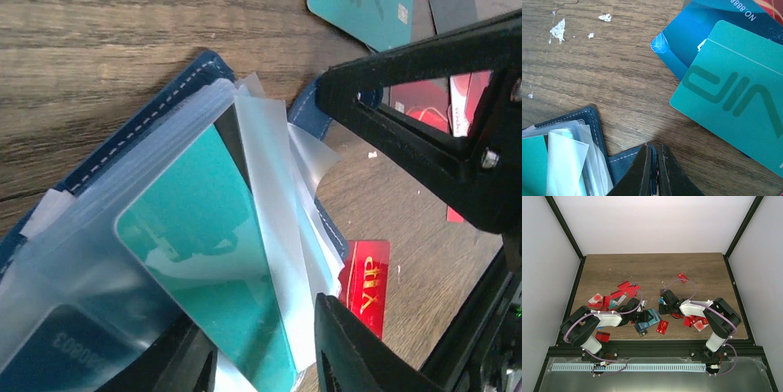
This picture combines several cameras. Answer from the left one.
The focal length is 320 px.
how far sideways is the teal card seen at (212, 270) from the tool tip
left: 13mm
